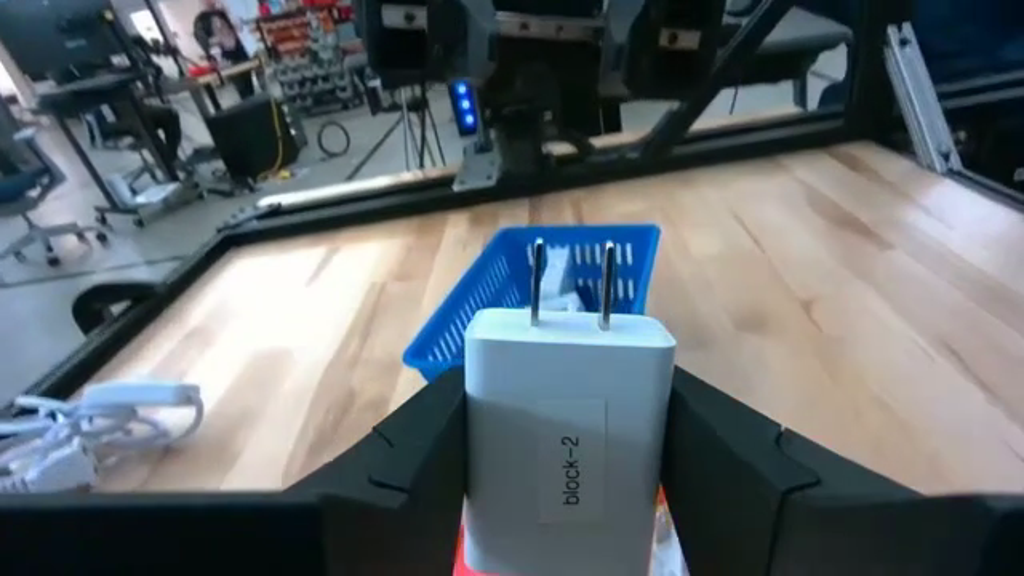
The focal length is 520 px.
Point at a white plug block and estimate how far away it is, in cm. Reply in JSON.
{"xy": [567, 381], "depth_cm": 8.3}
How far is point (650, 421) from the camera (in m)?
0.083
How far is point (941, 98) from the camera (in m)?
0.532
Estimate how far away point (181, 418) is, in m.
0.332
